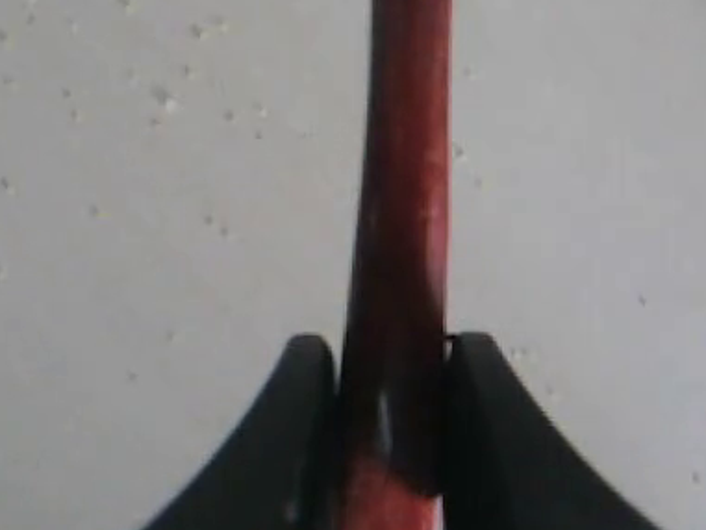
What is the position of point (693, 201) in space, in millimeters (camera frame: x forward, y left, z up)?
(220, -83, 15)

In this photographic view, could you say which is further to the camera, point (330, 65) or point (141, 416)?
point (141, 416)

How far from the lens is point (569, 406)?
242mm

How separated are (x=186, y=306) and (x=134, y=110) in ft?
0.163

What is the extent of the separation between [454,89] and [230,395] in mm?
95

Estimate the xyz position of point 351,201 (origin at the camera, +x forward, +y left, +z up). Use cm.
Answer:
(21.5, 0.0, 1.5)

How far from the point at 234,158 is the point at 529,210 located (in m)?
0.071

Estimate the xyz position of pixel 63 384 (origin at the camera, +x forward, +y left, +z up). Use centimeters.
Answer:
(23.2, 7.0, -2.9)

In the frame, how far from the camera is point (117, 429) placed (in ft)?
0.780

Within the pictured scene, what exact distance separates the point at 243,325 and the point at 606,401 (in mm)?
96

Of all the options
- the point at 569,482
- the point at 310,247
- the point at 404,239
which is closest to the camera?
the point at 569,482

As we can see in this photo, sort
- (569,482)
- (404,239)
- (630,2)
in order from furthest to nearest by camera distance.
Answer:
(630,2) > (404,239) > (569,482)

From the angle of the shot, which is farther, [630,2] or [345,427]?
[630,2]

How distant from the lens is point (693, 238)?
0.734 ft

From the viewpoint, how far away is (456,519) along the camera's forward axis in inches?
3.82

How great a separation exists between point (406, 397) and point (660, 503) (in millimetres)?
173

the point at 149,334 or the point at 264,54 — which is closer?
the point at 264,54

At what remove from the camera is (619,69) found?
0.673 feet

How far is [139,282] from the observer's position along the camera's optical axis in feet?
0.727

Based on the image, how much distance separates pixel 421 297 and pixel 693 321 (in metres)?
0.148

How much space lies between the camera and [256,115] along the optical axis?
206 millimetres

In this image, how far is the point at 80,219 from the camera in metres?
0.214

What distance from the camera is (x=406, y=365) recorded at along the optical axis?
109 mm
